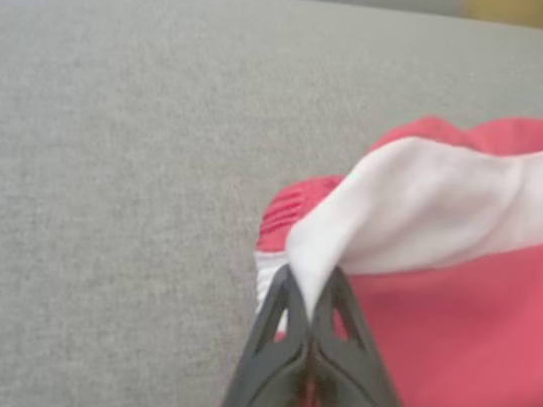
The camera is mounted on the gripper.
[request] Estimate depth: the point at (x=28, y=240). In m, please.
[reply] 0.173m
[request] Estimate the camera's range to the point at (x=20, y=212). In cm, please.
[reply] 18.0cm
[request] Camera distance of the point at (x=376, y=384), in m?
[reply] 0.070m
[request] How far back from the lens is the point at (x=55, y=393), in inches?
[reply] 5.5in
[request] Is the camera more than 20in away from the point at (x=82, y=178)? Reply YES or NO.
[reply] NO
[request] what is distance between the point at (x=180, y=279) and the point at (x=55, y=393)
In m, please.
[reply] 0.052m
